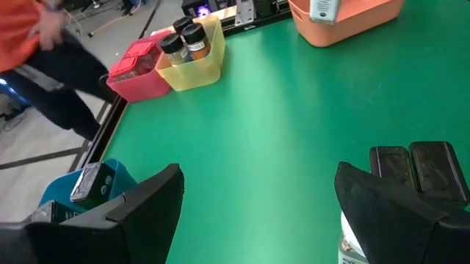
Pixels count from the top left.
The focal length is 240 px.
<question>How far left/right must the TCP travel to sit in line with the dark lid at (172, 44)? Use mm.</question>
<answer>left: 138mm</answer>
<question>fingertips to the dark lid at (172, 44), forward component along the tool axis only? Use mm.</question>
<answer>394mm</answer>
